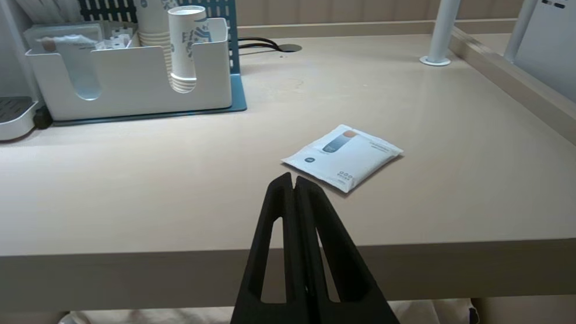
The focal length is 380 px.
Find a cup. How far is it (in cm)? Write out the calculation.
Position in the image: (189, 25)
Opposite edges: (171, 43), (210, 40)
Size in the image = √((210 − 171)² + (43 − 40)²) = 39 px
True size ≈ 5.6 cm
Distance from the camera = focal length × true size / size in the image = 380 × 5.6 / 39 = 54.6 cm
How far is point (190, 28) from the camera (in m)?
0.523
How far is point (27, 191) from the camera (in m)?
0.445
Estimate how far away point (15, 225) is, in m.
0.399
